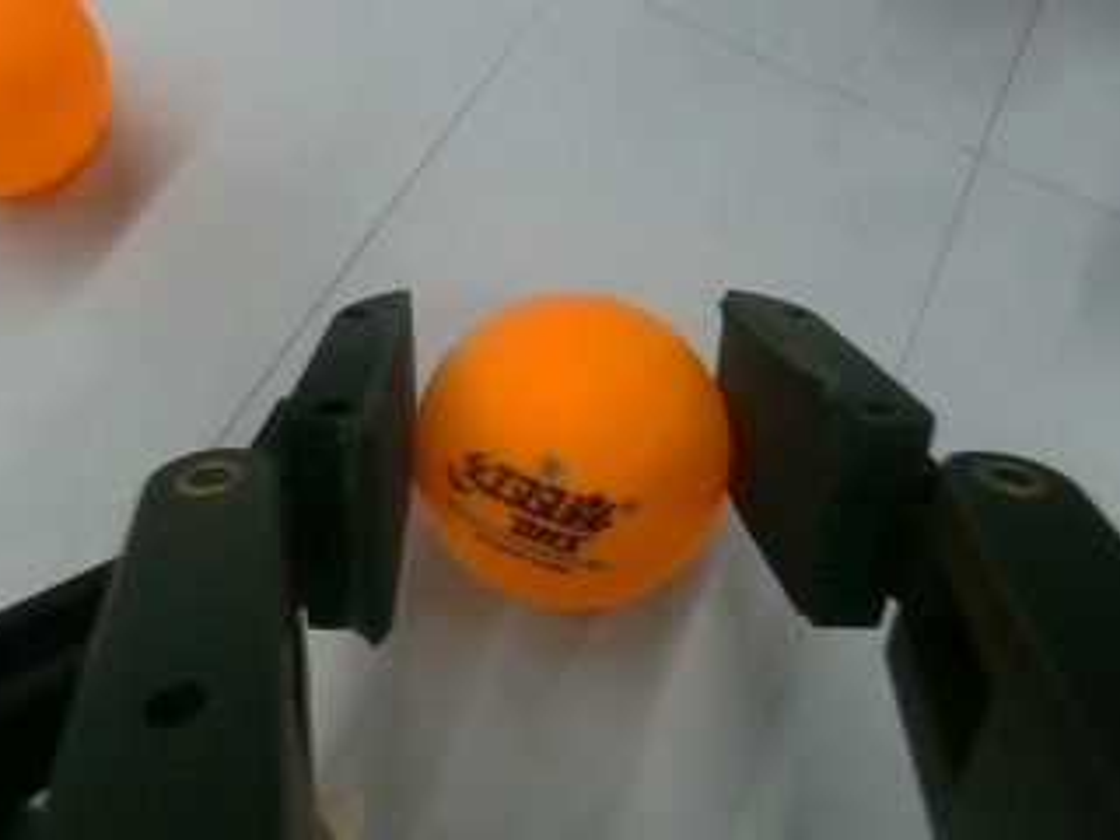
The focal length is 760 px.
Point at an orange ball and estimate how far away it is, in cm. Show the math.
Pixel: (572, 428)
Edge pixels: (572, 295), (572, 607)
Size in pixels = 607 − 295 = 312 px
Real size ≈ 3.6 cm
Depth = focal length × real size ÷ size in pixels = 760 × 3.6 ÷ 312 = 8.8 cm
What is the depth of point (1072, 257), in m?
0.142
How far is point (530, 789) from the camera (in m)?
0.102
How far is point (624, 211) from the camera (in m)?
0.139
